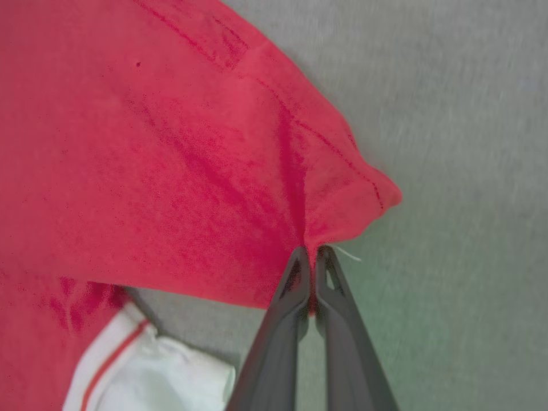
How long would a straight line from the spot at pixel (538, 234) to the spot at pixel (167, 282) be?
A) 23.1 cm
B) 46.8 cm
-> A
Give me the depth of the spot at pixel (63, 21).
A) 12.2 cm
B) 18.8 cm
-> B
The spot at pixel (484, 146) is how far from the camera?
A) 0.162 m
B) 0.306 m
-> A
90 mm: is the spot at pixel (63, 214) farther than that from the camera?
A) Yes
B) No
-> A
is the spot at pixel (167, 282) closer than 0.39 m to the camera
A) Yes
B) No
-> A
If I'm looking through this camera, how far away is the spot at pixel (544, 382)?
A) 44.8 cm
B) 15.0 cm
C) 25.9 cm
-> B
